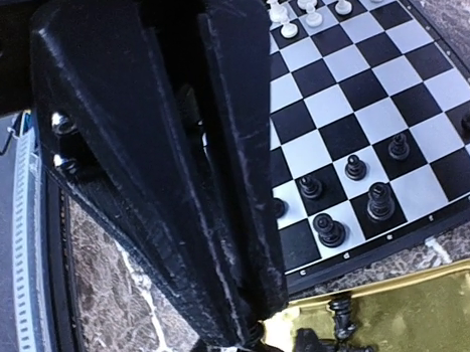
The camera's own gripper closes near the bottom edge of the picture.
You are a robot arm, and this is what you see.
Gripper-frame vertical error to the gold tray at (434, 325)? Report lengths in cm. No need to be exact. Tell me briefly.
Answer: Shift 9 cm down.
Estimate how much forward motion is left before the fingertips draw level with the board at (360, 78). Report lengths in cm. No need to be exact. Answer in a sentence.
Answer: Counting only the direction the gripper points, the board at (360, 78) is ahead of the jaw tips by 21 cm.
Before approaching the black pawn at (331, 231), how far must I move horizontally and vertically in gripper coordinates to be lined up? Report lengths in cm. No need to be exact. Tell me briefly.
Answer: You'd move 5 cm to the right and 4 cm down.
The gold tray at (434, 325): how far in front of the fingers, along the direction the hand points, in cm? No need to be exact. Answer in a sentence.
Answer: Depth-wise, along the approach, the gold tray at (434, 325) lies in front of the fingers by 7 cm.
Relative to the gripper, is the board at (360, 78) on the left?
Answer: no
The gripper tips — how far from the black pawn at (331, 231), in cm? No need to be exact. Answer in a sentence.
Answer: Right now, the black pawn at (331, 231) is 14 cm from the gripper tips.
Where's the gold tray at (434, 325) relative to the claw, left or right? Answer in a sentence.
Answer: Compared with the jaws, the gold tray at (434, 325) is off to the right.
